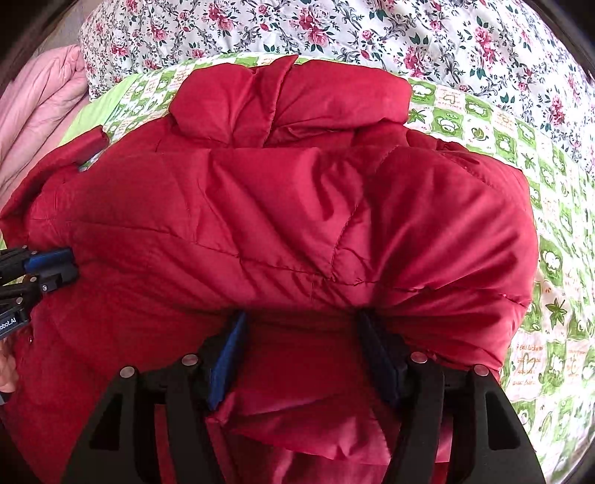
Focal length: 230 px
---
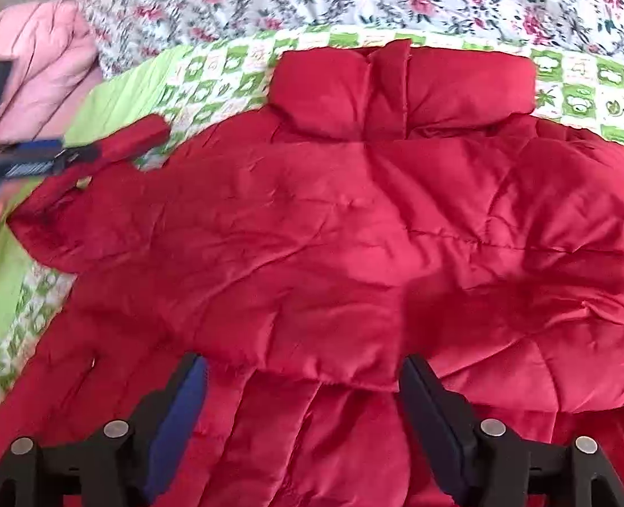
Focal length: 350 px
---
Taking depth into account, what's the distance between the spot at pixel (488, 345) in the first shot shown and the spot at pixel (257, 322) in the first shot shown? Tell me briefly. ~11.5 cm
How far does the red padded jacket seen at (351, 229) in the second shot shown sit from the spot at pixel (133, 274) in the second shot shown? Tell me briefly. roughly 16.0 cm
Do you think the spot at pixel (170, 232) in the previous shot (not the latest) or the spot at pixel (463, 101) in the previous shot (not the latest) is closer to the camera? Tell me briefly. The spot at pixel (170, 232) in the previous shot (not the latest) is closest.
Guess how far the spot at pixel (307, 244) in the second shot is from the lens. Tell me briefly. Depth: 20.1 cm.
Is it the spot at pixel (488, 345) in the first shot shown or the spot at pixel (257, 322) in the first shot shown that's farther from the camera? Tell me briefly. The spot at pixel (257, 322) in the first shot shown is the farther one.
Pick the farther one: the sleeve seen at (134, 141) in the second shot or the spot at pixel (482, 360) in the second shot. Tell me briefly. I think the sleeve seen at (134, 141) in the second shot.
